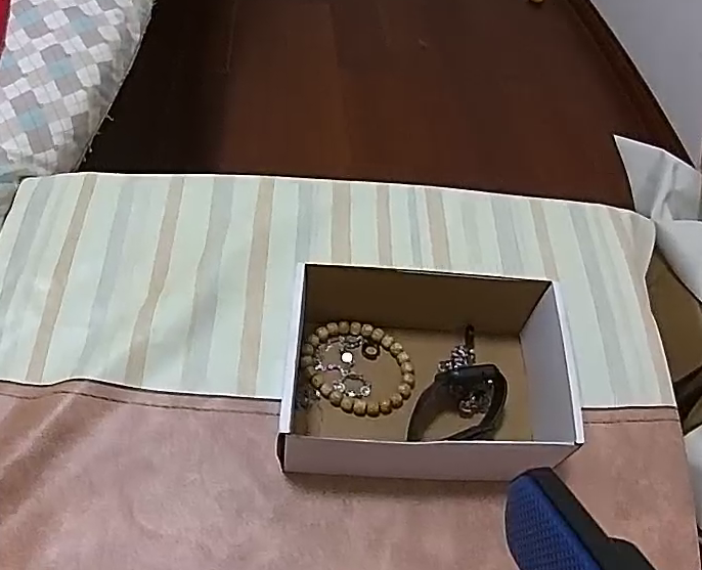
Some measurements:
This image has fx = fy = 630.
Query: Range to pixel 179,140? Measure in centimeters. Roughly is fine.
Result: 114 cm, roughly.
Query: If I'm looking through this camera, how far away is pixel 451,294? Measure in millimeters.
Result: That's 411 mm.
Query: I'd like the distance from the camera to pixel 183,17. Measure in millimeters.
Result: Approximately 1398 mm.
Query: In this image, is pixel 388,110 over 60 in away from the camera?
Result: no
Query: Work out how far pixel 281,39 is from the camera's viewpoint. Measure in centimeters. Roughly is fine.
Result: Around 136 cm.
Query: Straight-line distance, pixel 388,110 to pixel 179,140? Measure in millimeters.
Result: That's roughly 422 mm.
